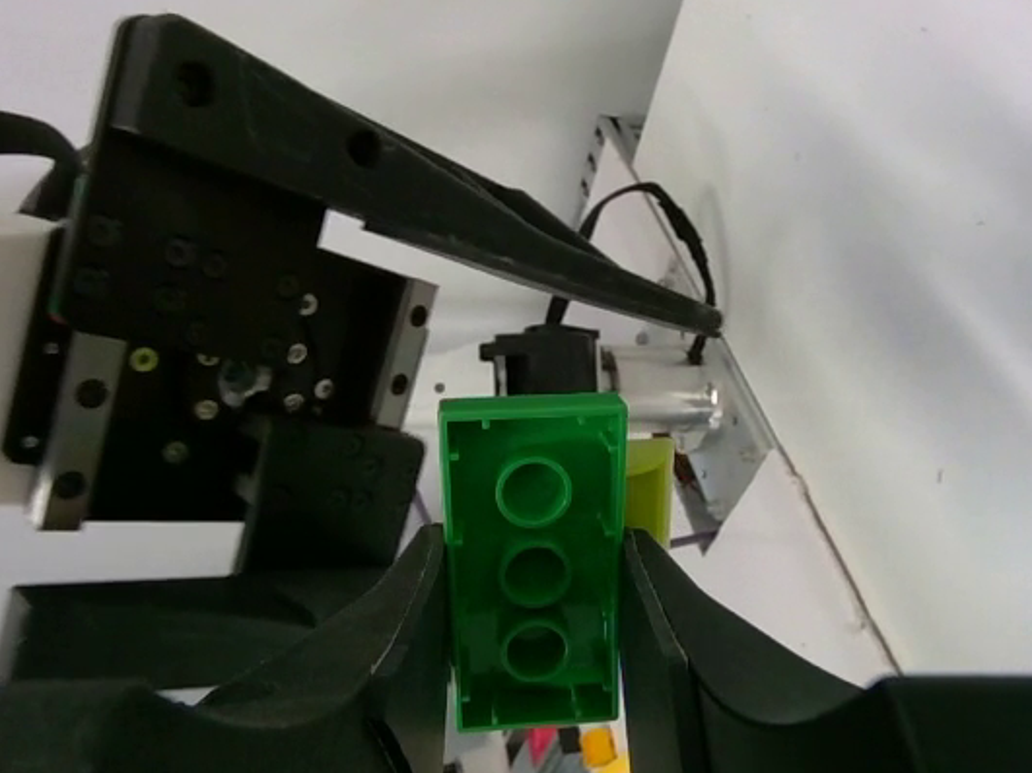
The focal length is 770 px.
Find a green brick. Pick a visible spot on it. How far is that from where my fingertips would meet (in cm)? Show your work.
Where the fingertips would meet: pixel (539, 538), depth ≈ 14.9 cm
Green brick: pixel (535, 554), depth ≈ 13.6 cm
Ahead = object depth - fingertip depth = 13.6 - 14.9 = -1.3 cm
Right of the fingertips ≈ -0.1 cm
Down from the fingertips ≈ 0.1 cm
Straight-line distance = sqrt(ahead^2 + right^2 + down^2) = sqrt((-1.3)^2 + (-0.1)^2 + 0.1^2) = 1.3 cm
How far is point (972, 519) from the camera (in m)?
0.35
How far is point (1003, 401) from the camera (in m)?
0.33
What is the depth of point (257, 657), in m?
0.16
